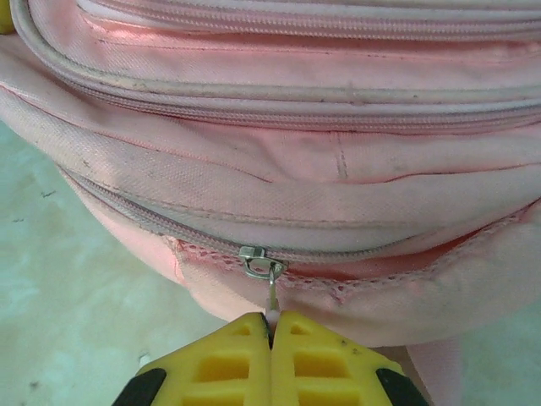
**Depth of the spot at pixel column 73, row 372 from the viewer? I need it in metres. Reply in plain English.**
Around 0.152 m.

**Tell me which of the spot at pixel column 17, row 136 and the metal zip slider at column 257, row 262 is more distant from the lens. Reply in plain English.**
Farther: the spot at pixel column 17, row 136

**dist the spot at pixel column 229, row 70 to the metal zip slider at column 257, row 262? I need it in metres. Reply in plain English.**
Approximately 0.059 m.

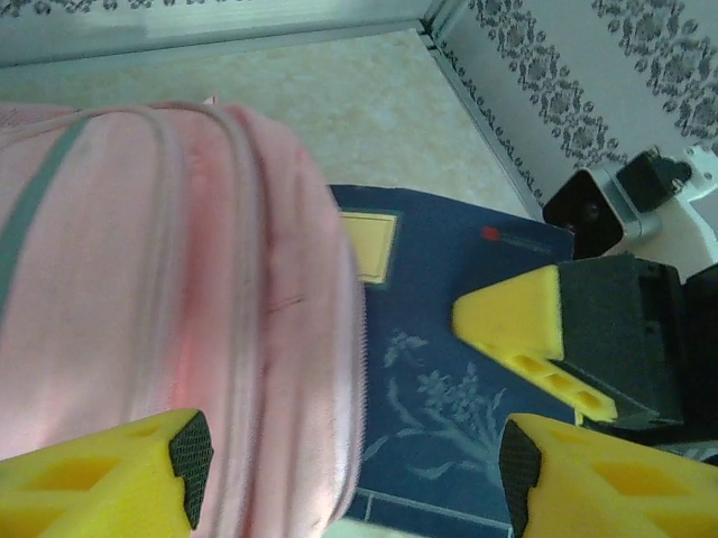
**Depth of the spot at pixel column 420, row 120 from the viewer? I need it in metres. Reply in plain English.**
Around 0.605 m.

**Tell me which of the student bag at column 168, row 280 and the spot at pixel column 559, row 104 is more distant from the lens. Reply in plain English.**
Farther: the spot at pixel column 559, row 104

**dist the spot at pixel column 420, row 120 to the student bag at column 168, row 280? I need it in metres. Reply in plain English.**
Approximately 0.522 m.

